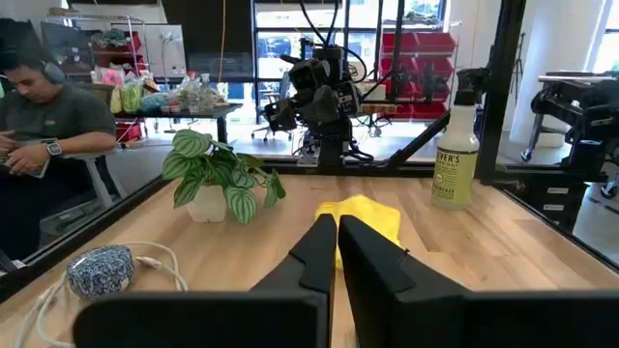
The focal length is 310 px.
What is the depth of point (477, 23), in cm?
323.1
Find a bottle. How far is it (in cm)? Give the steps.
Pixel: (458, 143)
Edges: (442, 136), (477, 140)
Apparent span = sqrt((477 - 442)**2 + (140 - 136)**2) = 35 px
Real span ~ 5.7 cm
Distance = focal length * real span / apparent span = 310 * 5.7 / 35 = 50.5 cm
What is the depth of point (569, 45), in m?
2.743
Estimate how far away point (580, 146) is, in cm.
70.8
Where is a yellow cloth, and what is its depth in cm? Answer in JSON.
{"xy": [379, 216], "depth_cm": 46.2}
